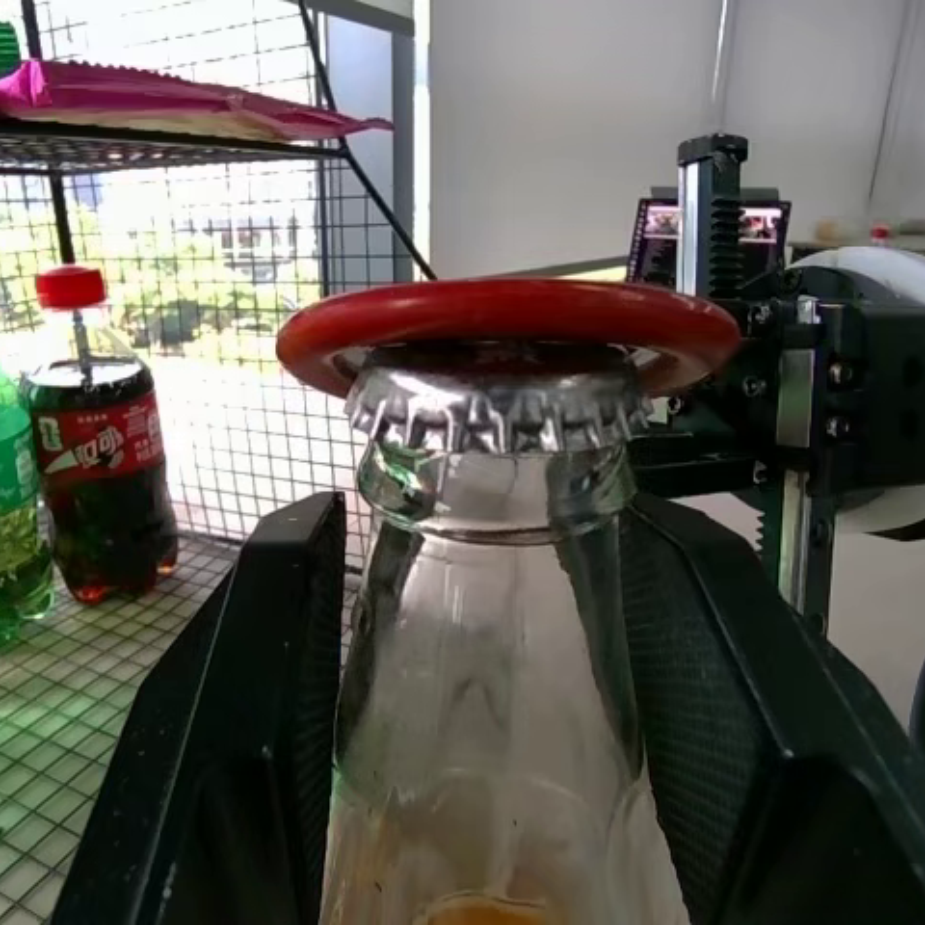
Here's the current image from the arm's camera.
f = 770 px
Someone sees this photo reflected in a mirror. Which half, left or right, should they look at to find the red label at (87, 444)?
right
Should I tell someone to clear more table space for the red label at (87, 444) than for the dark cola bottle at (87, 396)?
no
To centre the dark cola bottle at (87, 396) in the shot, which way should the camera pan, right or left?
left
